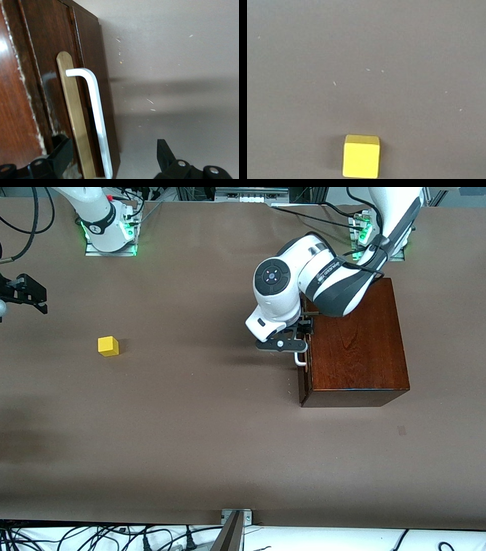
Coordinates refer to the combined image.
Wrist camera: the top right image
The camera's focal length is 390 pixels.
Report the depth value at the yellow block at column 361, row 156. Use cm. It's about 54.1 centimetres away.
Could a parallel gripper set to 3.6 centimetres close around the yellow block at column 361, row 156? no
